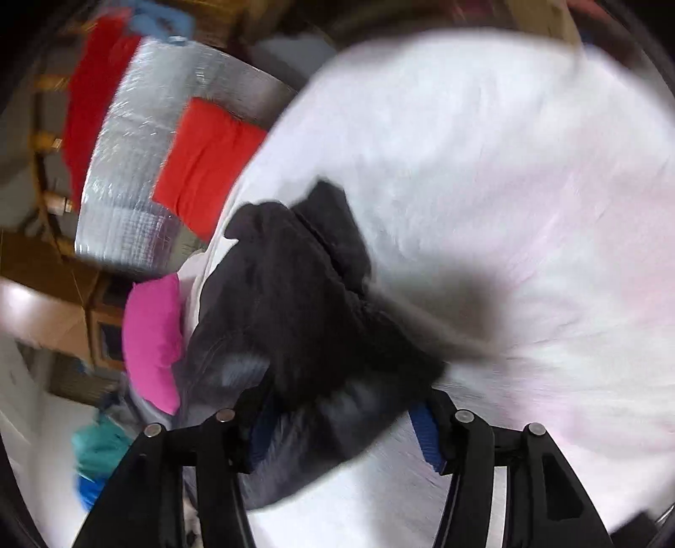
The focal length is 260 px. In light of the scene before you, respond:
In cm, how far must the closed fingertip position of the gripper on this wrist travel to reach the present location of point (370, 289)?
6.3

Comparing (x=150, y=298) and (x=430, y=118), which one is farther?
(x=150, y=298)

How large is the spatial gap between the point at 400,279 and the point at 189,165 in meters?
0.819

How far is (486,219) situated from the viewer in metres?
0.120

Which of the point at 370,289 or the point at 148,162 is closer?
the point at 370,289

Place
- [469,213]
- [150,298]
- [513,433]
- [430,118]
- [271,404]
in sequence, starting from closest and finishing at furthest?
[513,433] → [271,404] → [469,213] → [430,118] → [150,298]

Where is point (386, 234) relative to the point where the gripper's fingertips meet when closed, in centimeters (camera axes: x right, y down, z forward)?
(3.0, -7.9, 4.3)

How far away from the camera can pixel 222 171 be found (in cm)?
62.3

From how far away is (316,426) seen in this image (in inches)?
4.45

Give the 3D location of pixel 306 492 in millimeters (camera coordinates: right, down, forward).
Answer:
(-28, 160, 165)

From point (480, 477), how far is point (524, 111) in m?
0.196

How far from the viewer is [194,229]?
2.370 feet

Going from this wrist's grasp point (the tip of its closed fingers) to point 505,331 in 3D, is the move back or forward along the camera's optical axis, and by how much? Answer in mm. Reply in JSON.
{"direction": "back", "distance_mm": 26}

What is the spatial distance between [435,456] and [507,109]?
201 mm

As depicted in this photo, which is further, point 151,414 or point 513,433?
point 151,414

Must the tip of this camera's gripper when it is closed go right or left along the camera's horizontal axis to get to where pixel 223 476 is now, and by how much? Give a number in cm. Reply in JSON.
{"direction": "left", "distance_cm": 3.1}

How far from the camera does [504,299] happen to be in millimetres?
107

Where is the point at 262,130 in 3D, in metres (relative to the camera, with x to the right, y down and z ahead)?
(-0.231, -0.481, 0.618)

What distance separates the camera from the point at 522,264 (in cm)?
10.3

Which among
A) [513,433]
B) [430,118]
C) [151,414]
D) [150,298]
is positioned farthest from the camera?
[151,414]

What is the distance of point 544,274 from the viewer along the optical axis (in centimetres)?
9.4

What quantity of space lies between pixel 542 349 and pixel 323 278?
0.388 ft

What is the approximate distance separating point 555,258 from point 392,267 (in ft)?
0.327

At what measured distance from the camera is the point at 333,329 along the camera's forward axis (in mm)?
125

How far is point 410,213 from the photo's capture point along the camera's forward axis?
16.0cm

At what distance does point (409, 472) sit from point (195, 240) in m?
1.101

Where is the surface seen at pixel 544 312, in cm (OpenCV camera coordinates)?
(9.2, 0.8, 9.2)
